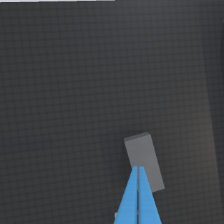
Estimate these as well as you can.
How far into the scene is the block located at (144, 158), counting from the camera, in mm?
187 millimetres
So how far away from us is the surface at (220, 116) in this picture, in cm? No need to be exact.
21 centimetres
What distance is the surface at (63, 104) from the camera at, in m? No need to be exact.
0.22 metres
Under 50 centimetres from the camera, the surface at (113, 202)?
yes
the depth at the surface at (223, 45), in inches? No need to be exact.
8 inches
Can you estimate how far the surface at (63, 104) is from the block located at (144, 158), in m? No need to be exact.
0.12 metres
